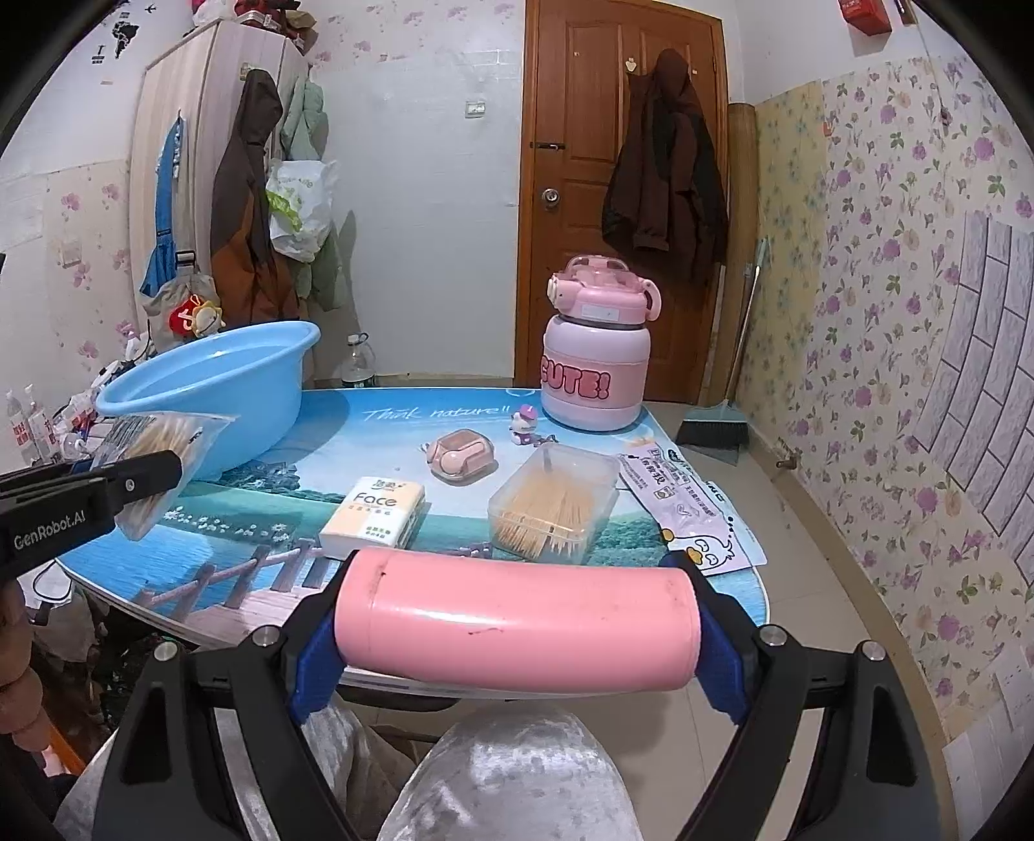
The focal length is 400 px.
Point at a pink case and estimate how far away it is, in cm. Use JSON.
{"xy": [457, 455], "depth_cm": 28.2}
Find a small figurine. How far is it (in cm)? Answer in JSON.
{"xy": [525, 425], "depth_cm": 33.7}
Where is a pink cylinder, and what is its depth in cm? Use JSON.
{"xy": [517, 625], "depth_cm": 8.2}
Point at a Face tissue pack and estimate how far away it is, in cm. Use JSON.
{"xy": [373, 516], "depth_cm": 22.0}
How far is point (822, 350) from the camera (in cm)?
96.3
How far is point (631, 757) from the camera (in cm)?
50.8
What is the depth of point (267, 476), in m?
0.28
